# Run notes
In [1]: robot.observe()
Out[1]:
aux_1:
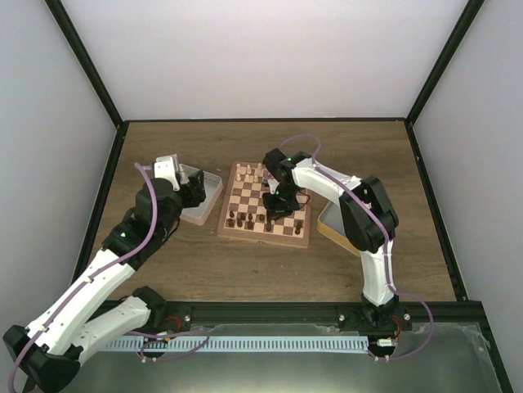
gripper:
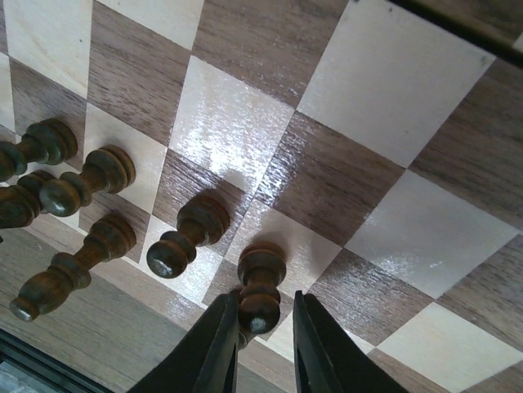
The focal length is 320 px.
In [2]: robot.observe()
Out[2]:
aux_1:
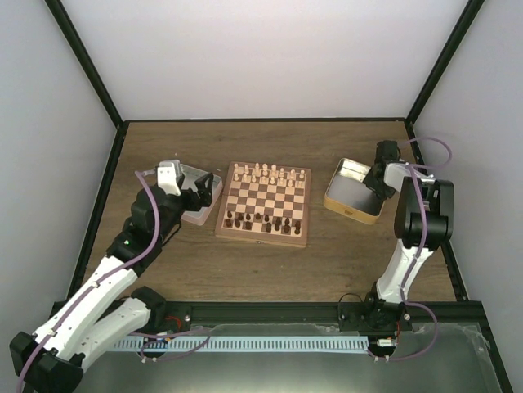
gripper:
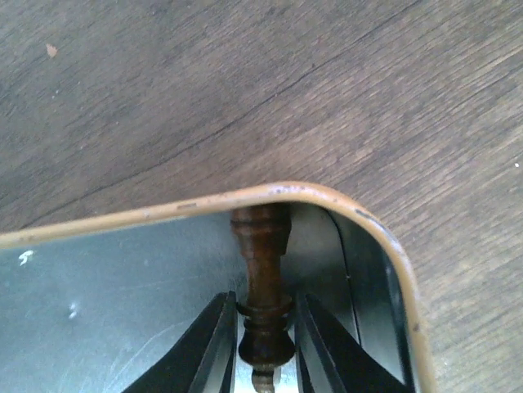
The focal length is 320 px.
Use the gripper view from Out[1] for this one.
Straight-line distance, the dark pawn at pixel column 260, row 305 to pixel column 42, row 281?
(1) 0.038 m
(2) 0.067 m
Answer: 2
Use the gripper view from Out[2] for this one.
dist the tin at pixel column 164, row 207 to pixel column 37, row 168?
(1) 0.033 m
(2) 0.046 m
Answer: 2
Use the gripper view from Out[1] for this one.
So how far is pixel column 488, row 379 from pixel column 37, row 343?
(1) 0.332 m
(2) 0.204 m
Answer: 1
